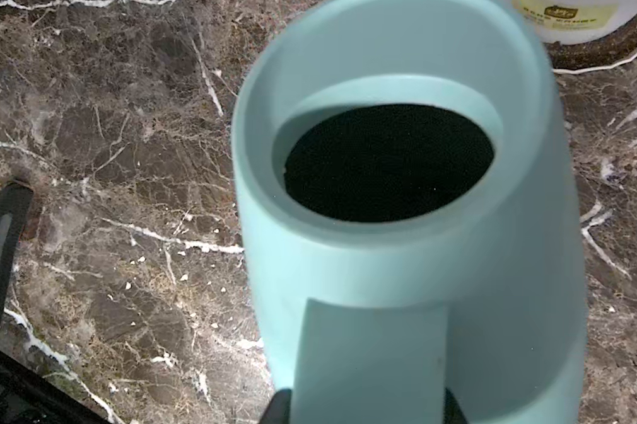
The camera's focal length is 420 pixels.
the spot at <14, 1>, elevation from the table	0.0 in
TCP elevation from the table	10.9 in
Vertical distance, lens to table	14.7 in
